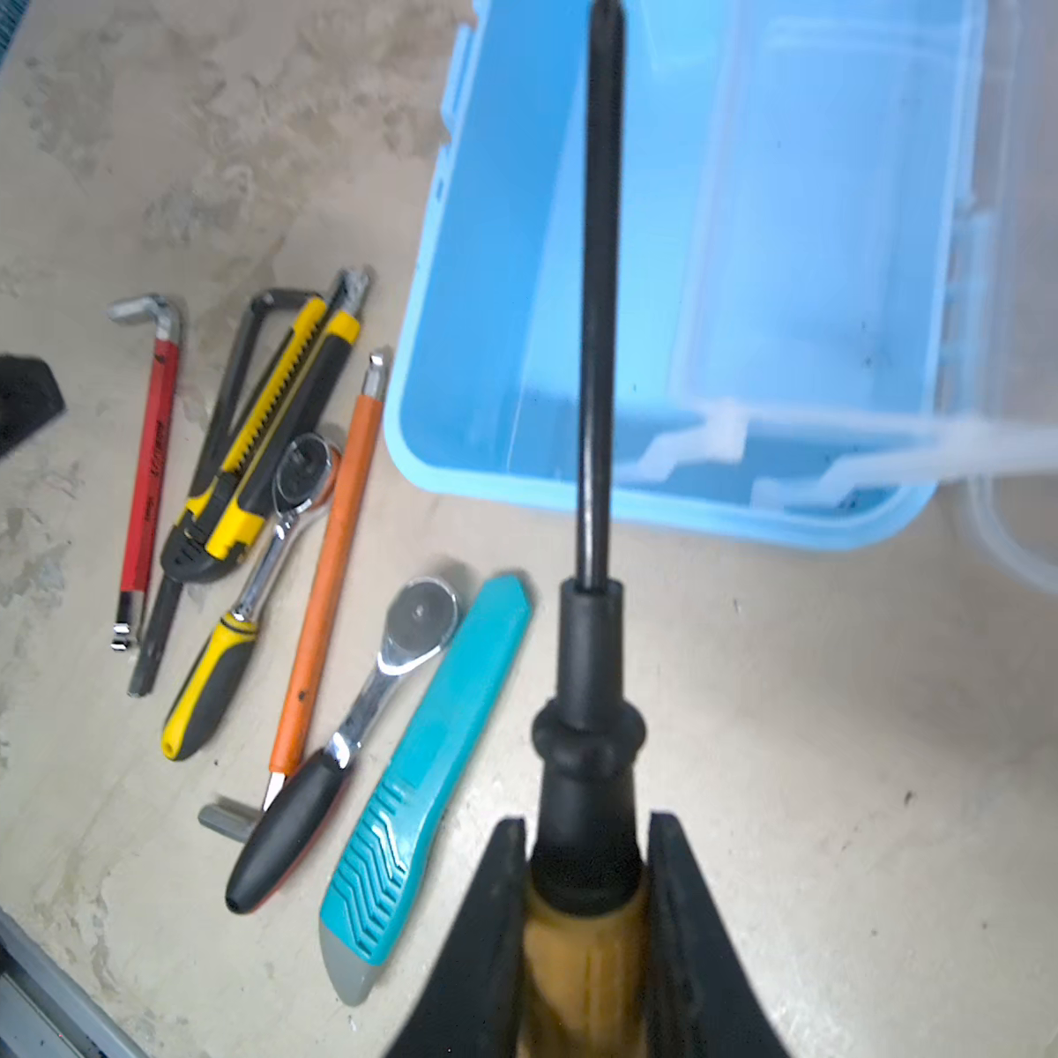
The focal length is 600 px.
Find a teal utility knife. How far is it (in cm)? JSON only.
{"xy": [367, 901], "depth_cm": 22.4}
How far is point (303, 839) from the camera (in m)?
0.239
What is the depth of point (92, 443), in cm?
33.8
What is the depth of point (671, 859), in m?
0.082
